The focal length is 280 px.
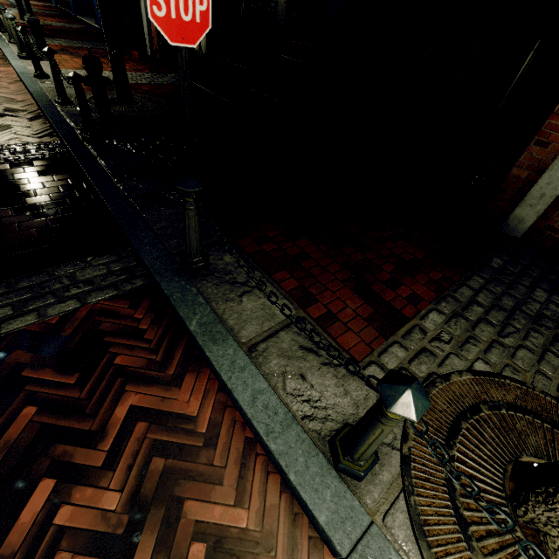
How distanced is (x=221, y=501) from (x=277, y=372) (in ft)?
2.60

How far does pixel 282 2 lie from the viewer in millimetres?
5773

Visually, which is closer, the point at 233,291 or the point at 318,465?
the point at 318,465

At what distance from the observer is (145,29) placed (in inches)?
402

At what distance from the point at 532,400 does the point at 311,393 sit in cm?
175

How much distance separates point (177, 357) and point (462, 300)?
9.23ft

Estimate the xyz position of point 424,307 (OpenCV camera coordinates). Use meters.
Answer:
(1.44, 0.28, 2.77)

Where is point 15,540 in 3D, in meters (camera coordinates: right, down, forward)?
(-1.27, 1.25, 1.34)

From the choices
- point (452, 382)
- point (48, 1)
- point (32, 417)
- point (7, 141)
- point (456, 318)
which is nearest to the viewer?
point (32, 417)

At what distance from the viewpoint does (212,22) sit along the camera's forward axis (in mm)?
7711

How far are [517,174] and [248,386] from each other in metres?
4.79

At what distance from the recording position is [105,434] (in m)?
1.71

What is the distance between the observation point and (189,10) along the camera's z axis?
1980 millimetres

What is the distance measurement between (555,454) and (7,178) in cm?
603

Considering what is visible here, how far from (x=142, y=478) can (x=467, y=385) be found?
2.33m

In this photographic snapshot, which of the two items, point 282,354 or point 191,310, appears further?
point 191,310

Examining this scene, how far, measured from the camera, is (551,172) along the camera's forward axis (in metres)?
3.65

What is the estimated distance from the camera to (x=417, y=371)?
2.20m

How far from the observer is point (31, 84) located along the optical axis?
5.88m

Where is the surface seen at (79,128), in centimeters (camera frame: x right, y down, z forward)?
(-331, -249, 461)

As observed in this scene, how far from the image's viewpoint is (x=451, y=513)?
1554 millimetres

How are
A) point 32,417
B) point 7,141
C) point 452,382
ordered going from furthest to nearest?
point 7,141
point 452,382
point 32,417

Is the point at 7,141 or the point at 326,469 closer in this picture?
the point at 326,469
